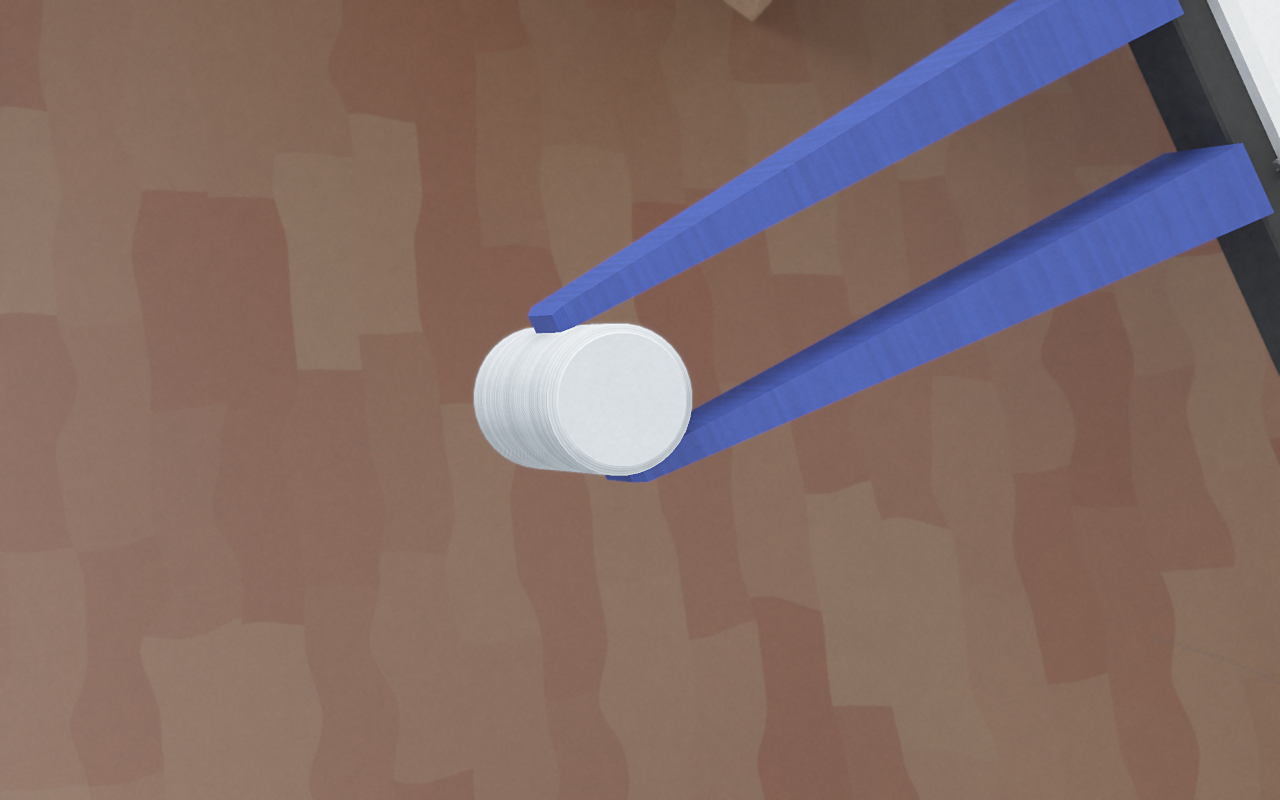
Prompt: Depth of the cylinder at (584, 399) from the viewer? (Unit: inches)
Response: 18.7

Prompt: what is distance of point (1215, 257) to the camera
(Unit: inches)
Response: 28.4

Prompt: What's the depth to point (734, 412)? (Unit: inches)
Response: 19.4

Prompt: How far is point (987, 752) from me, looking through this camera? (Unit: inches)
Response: 26.3

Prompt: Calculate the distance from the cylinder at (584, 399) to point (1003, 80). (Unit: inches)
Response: 3.0

